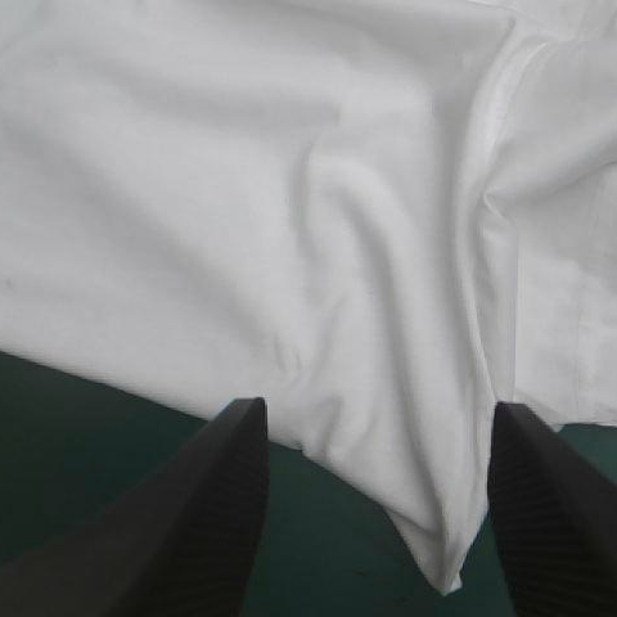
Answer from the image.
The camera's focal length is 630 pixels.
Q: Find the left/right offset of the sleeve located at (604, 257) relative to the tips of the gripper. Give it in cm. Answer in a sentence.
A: The off-center distance of the sleeve located at (604, 257) from the gripper centerline is 9.9 centimeters to the right.
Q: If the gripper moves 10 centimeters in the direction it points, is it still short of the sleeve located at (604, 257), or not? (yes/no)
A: yes
